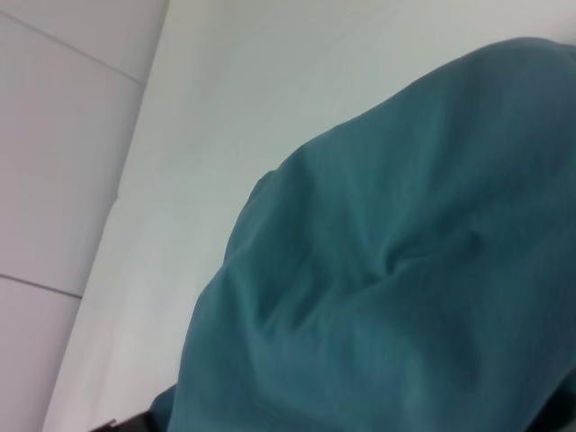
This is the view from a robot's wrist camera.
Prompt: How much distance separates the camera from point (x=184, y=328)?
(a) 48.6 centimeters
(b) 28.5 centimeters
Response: (a) 48.6 centimeters

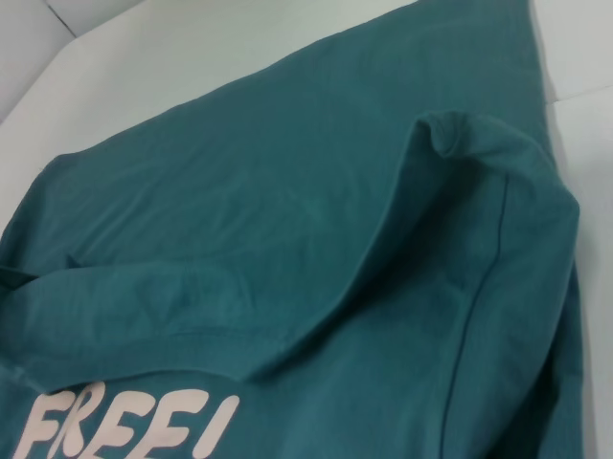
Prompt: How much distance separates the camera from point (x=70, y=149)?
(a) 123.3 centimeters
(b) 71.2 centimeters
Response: (b) 71.2 centimeters

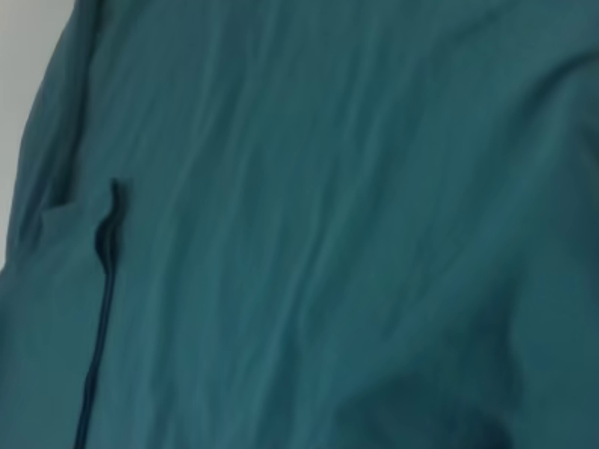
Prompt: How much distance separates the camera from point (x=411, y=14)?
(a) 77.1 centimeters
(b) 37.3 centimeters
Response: (b) 37.3 centimeters

